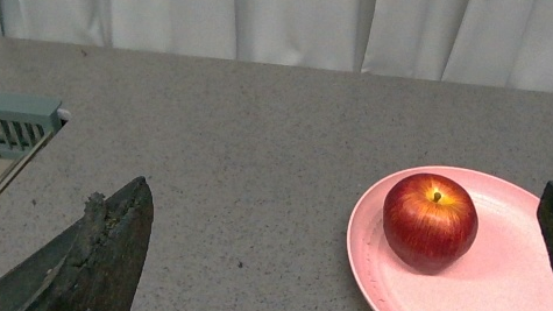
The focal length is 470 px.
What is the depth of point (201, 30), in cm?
73.0
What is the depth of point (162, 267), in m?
0.413
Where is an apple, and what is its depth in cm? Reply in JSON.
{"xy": [430, 217], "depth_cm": 38.2}
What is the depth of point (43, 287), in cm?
6.7
